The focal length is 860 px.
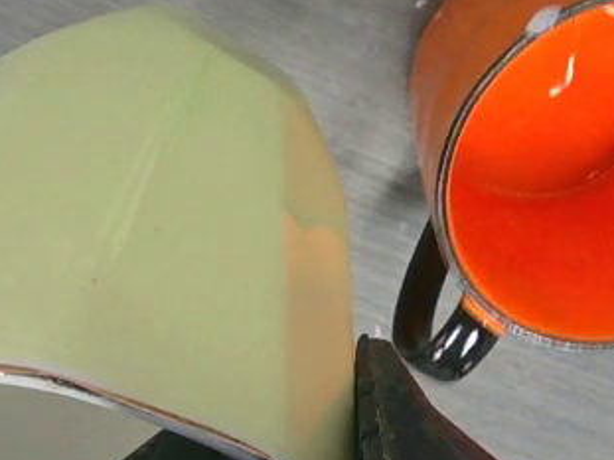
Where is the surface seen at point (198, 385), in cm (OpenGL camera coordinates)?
(-1.1, -1.6, -8.8)

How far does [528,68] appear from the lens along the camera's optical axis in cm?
25.8

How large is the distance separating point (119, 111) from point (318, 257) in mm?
35

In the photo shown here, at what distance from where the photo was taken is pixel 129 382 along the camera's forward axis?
85mm

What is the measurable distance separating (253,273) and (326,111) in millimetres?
171

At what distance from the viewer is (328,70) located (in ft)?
0.87

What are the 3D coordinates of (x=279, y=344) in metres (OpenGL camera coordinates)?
(-0.003, -0.013, -0.100)

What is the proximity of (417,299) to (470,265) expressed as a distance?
45mm

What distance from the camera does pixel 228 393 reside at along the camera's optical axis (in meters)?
0.09

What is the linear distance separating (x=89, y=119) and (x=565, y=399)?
9.91 inches

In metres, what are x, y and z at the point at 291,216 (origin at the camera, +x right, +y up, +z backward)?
(-0.002, 0.002, -0.122)

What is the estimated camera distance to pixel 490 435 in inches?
12.88

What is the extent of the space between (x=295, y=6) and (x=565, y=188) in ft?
0.34

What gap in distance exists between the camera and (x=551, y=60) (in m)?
0.26

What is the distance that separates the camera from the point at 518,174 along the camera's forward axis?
0.27 metres

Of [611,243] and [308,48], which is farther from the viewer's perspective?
[308,48]

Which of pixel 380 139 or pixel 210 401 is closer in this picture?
pixel 210 401

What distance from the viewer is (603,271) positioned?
23.0 cm

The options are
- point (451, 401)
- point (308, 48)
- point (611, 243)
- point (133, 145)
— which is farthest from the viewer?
point (451, 401)

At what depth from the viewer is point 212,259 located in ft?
0.34

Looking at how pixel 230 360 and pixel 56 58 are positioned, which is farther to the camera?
pixel 56 58

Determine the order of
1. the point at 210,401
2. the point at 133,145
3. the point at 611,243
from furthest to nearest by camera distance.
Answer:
the point at 611,243 → the point at 133,145 → the point at 210,401

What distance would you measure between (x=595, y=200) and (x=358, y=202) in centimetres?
7.5
